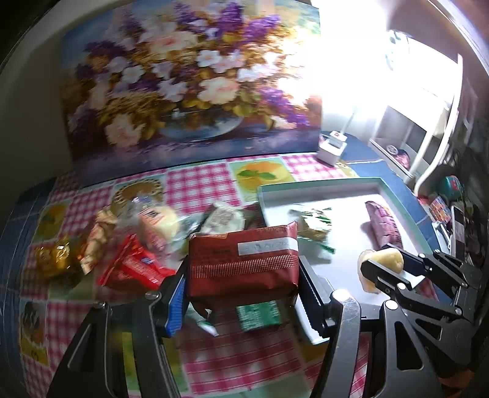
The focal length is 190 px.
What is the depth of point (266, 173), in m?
0.362
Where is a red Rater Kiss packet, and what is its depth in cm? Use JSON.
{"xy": [252, 265], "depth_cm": 9.8}
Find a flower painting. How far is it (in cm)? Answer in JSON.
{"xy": [163, 83], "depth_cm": 26.9}
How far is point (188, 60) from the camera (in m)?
0.256
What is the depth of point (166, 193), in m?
0.313
